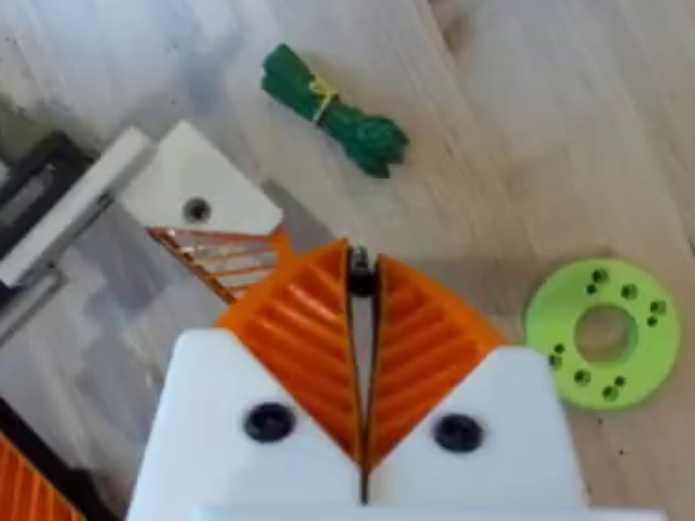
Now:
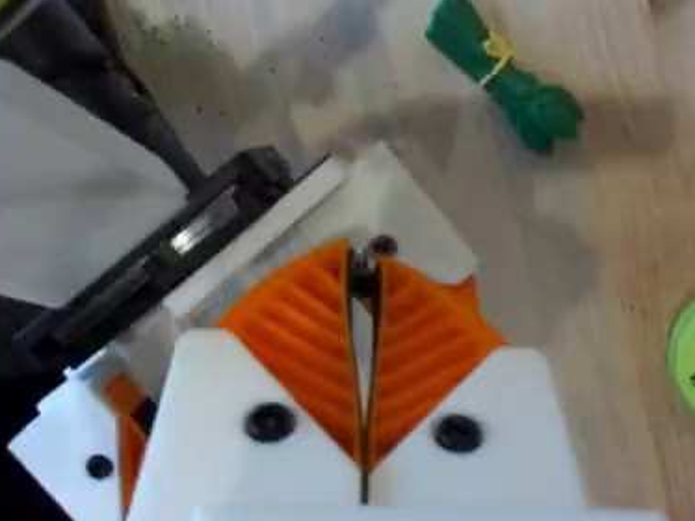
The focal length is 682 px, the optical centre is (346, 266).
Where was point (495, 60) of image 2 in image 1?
[321, 97]
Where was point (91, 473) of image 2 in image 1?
out of view
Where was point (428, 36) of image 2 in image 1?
[263, 87]
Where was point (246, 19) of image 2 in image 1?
[103, 93]
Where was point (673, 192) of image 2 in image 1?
[498, 197]
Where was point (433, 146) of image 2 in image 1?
[284, 183]
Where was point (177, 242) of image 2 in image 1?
[2, 215]
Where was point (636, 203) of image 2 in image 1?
[469, 211]
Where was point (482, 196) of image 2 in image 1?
[333, 222]
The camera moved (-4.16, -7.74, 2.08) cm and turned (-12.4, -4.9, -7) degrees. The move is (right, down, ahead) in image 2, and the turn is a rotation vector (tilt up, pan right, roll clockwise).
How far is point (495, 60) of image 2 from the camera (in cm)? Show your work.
Same point in image 1: (321, 97)
Lens distortion: small
Corrected for the turn = (321, 97) rotated by (12.4, 4.9, 7) degrees = (412, -70)
Parallax in y = -70 − 60 = -130 px
Pixels from centre = -70 − 266 = -336 px
Depth = (focal length × move down − pixels from centre × move ahead) ÷ parallax = (682 × (-7.74) − (-336) × 2.08) ÷ (-130) = (-5278.68 − (-698.88)) ÷ (-130) = -4579.8 ÷ (-130) = 35.2 cm
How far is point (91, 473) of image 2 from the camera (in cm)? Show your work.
Same point in image 1: out of view, so can't triangulate
Estimated depth ≈ 25.2 cm
